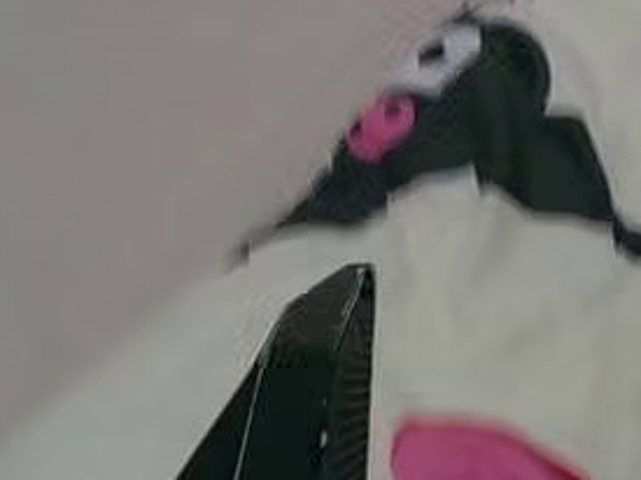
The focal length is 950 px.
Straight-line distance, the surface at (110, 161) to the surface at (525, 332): 0.282 m.
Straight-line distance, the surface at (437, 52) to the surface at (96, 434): 0.260 m.
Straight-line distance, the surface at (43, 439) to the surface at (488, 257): 0.176 m.
